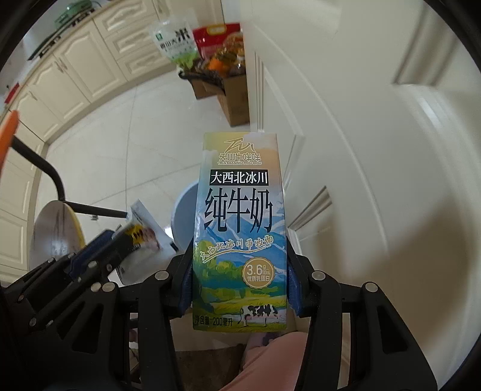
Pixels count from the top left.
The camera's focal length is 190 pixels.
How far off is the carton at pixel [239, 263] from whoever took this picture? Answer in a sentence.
The depth at the carton at pixel [239, 263] is 8.9 cm.

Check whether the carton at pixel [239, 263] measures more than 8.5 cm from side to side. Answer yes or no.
no

